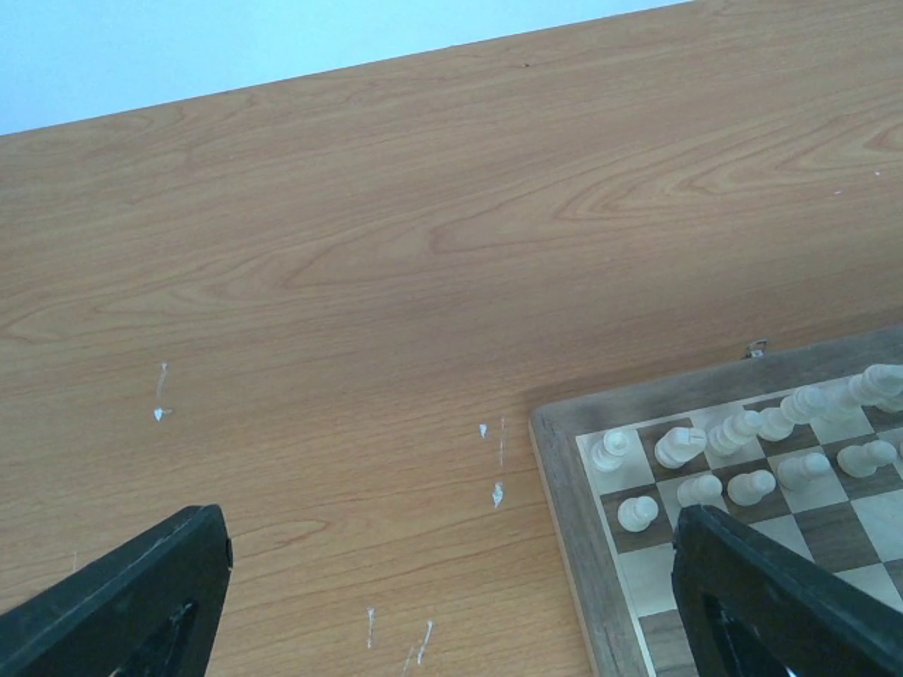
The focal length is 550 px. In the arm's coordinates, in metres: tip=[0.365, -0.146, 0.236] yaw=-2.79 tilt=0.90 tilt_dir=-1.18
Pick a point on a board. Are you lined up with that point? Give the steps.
Board: pixel (841, 522)
Going straight down, the gripper lands at: (469, 591)
Error right in the picture: about 0.187 m
Error up in the picture: about 0.030 m
Picture right, in the arm's axes = (cos(yaw), sin(yaw)) = (cos(-2.79), sin(-2.79)) = (-0.939, -0.344)
Picture up, in the arm's axes = (-sin(yaw), cos(yaw)) = (0.344, -0.939)
Move = error right * picture right + error up * picture up = 0.187 * (-0.939, -0.344) + 0.030 * (0.344, -0.939) = (-0.165, -0.092) m
Target = tip + move = (0.365, -0.146) + (-0.165, -0.092) = (0.200, -0.238) m
Length of the move = sqrt((-0.165)^2 + (-0.092)^2) = 0.189 m
Lined up (within 0.02 m)? 0.189 >= 0.02, so no
